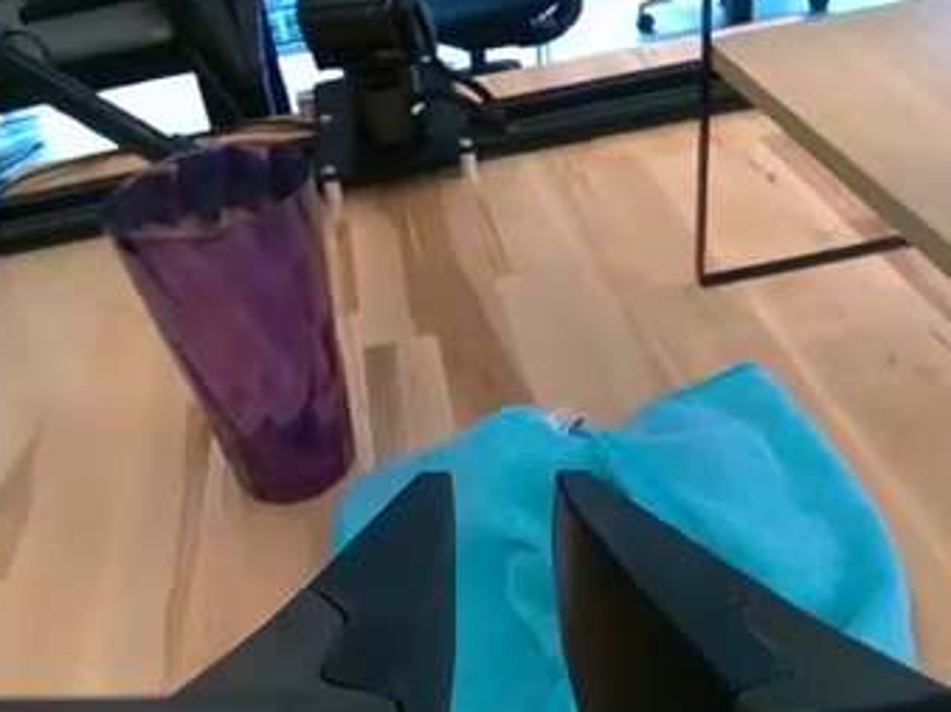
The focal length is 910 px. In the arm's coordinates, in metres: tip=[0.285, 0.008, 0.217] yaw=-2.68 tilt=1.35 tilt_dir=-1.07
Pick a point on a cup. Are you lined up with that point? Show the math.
Cup: at (237, 291)
Spot straight below the gripper: below the image
Gap right in the image ≈ -0.103 m
Gap up in the image ≈ 0.239 m
Image right, in the arm's axes = (cos(yaw), sin(yaw)) = (cos(-2.68), sin(-2.68)) = (-0.895, -0.445)
Image up, in the arm's axes = (-sin(yaw), cos(yaw)) = (0.445, -0.895)
Move = gap right * image right + gap up * image up = -0.103 * (-0.895, -0.445) + 0.239 * (0.445, -0.895) = (0.199, -0.168) m
Target = tip + move = (0.285, 0.008) + (0.199, -0.168) = (0.484, -0.160) m
Length of the move = sqrt(0.199^2 + (-0.168)^2) = 0.260 m
Lined up (within 0.02 m)? 0.260 >= 0.02, so no
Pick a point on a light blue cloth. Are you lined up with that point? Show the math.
Light blue cloth: at (721, 454)
Spot straight below the gripper: below the image
Gap right in the image ≈ 0.083 m
Gap up in the image ≈ 0.212 m
Image right, in the arm's axes = (cos(yaw), sin(yaw)) = (cos(-2.68), sin(-2.68)) = (-0.895, -0.445)
Image up, in the arm's axes = (-sin(yaw), cos(yaw)) = (0.445, -0.895)
Move = gap right * image right + gap up * image up = 0.083 * (-0.895, -0.445) + 0.212 * (0.445, -0.895) = (0.020, -0.227) m
Target = tip + move = (0.285, 0.008) + (0.020, -0.227) = (0.305, -0.219) m
Length of the move = sqrt(0.020^2 + (-0.227)^2) = 0.228 m
Lined up (within 0.02 m)? 0.228 >= 0.02, so no
